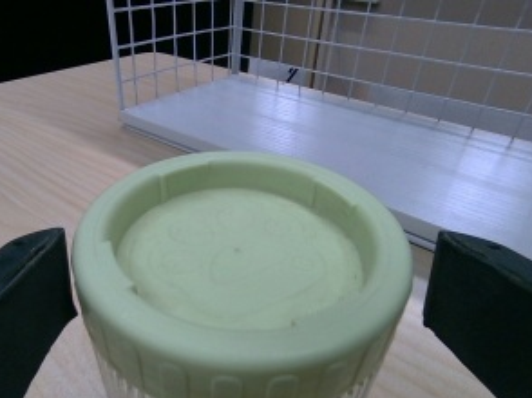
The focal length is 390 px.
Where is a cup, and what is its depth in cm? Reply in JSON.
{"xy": [243, 263], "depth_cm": 10.0}
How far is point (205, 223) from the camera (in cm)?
11.2
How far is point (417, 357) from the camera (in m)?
0.151
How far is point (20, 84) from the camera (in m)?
0.435
